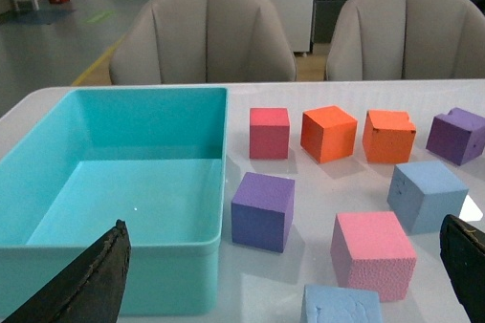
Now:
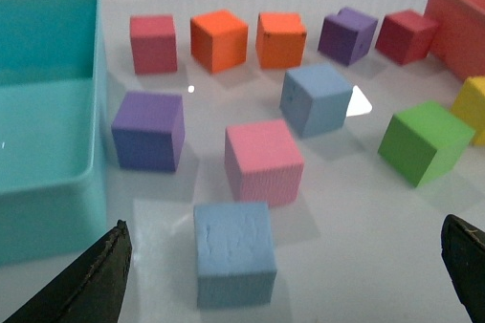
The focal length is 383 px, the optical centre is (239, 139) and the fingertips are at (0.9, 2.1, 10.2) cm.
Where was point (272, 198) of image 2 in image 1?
[380, 291]
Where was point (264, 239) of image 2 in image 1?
out of view
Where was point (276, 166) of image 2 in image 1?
[387, 258]
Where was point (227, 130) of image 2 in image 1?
[337, 216]
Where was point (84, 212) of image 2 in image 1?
[204, 276]
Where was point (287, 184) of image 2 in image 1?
[397, 279]
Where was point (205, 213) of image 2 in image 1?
[315, 293]
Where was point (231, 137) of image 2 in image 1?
[342, 223]
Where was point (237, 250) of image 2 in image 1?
out of view
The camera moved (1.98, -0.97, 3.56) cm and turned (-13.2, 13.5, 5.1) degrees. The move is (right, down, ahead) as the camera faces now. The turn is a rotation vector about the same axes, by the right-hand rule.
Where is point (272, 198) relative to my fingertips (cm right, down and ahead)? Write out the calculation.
Match in image 1: (380, 291)
Lens distortion: small, but there's too little parallax to triangulate reliably
Depth ≈ 36.3 cm
Right of the camera = (x - centre x) × depth / focal length = (272 - 239) × 36.3 / 383 = 3.1 cm
Down from the camera = (y - centre y) × depth / focal length = (198 - 139) × 36.3 / 383 = 5.6 cm
From the fingertips = (right, down, depth) - fingertips = (3.1, 5.6, 36.3) - (0.9, 2.1, 10.2) = (2.2, 3.5, 26.1) cm
Would the fingertips close on that exact spot? no
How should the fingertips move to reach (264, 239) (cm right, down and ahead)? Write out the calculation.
Match in image 1: out of view, so can't triangulate
Depth ≈ 28.1 cm
Right of the camera = (x - centre x) × depth / focal length = (264 - 239) × 28.1 / 383 = 1.8 cm
Down from the camera = (y - centre y) × depth / focal length = (239 - 139) × 28.1 / 383 = 7.3 cm
From the fingertips = (right, down, depth) - fingertips = (1.8, 7.3, 28.1) - (0.9, 2.1, 10.2) = (0.9, 5.2, 17.9) cm
Would the fingertips close on that exact spot? no
